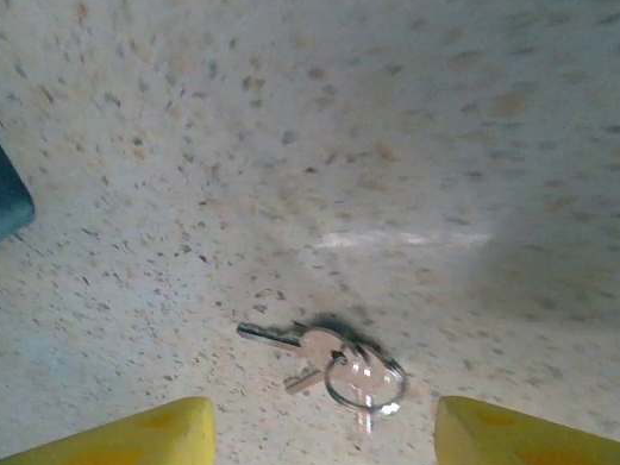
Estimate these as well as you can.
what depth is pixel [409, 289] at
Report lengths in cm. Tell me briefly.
Close to 10.6 cm.
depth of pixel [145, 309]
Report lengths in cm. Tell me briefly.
Depth: 15.7 cm.
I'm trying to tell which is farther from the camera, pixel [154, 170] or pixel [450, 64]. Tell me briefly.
That's pixel [154, 170].
